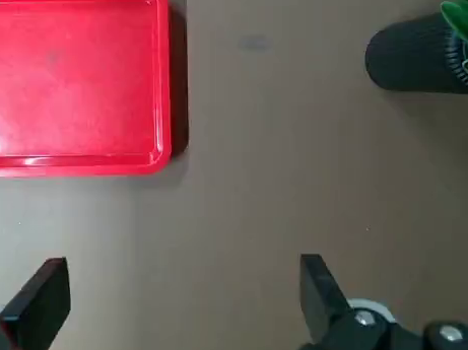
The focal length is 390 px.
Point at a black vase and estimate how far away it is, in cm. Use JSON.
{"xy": [416, 54], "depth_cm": 43.2}
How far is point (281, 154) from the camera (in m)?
0.574
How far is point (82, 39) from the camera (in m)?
0.549
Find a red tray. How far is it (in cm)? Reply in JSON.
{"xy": [44, 71], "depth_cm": 55.3}
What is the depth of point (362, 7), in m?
0.555
